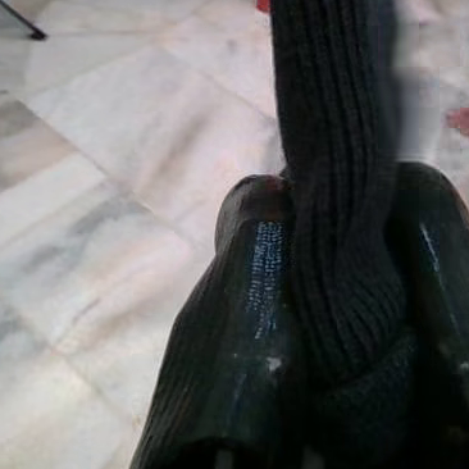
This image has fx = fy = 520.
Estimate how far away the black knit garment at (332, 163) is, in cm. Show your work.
Physical span ≈ 1.3 cm
Edges: (288, 167), (394, 158)
Span in the image = sqrt((394 - 288)^2 + (167 - 158)^2) = 106 px
Distance = focal length * physical span / span in the image = 520 * 1.3 / 106 = 6.4 cm
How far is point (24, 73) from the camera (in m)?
1.20
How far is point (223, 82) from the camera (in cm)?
115.1
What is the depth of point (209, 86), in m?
1.15
